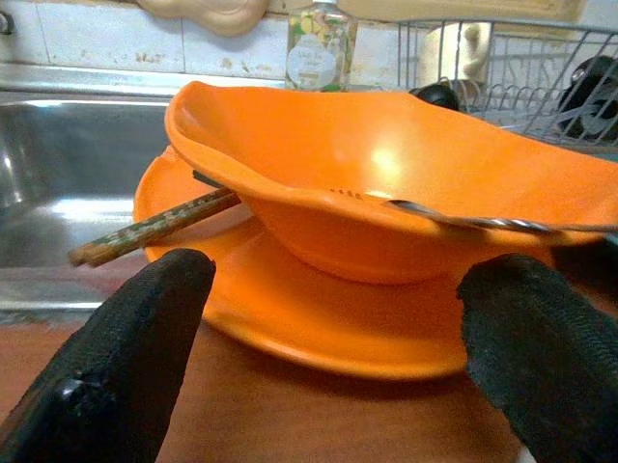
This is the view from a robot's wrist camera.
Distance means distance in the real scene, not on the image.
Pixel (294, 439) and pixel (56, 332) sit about 10.0 centimetres from each other.
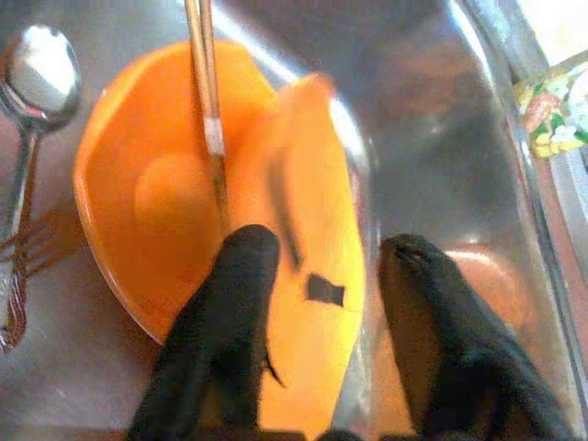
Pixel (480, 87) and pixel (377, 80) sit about 8.8 centimetres from each other.
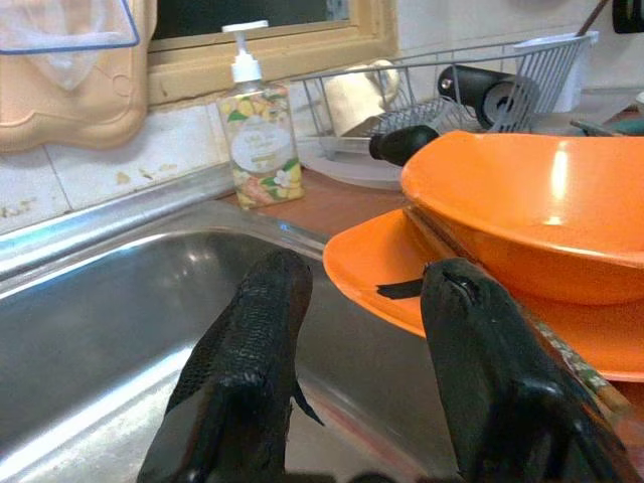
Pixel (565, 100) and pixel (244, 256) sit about 49.8 centimetres from each other.
